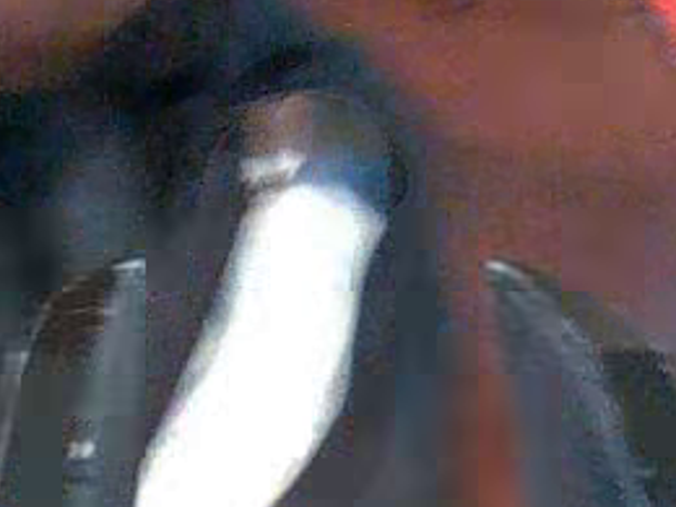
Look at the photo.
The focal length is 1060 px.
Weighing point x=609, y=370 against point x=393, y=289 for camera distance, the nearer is point x=609, y=370.
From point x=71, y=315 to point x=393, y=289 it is 0.22 metres.
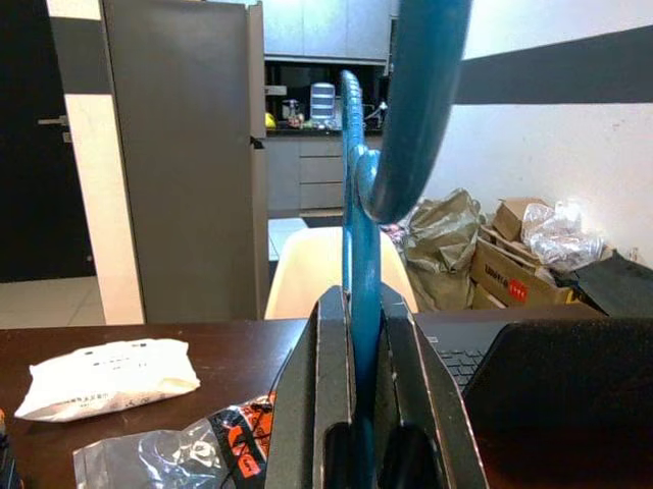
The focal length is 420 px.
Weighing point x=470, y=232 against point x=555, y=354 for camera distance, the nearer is point x=555, y=354.
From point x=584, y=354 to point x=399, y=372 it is 0.36 metres.
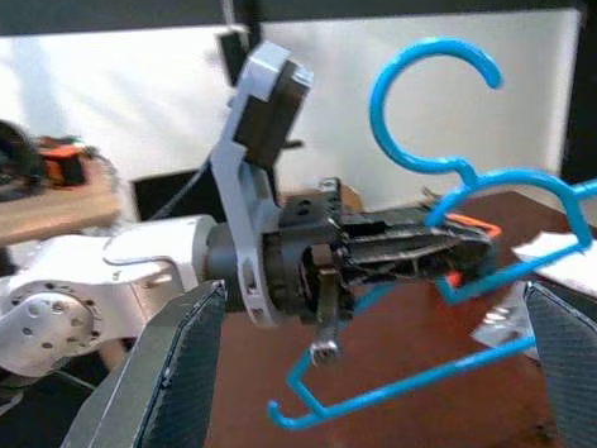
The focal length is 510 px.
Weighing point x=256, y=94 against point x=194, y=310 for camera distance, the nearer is point x=194, y=310.
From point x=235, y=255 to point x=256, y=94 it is 0.08 metres.
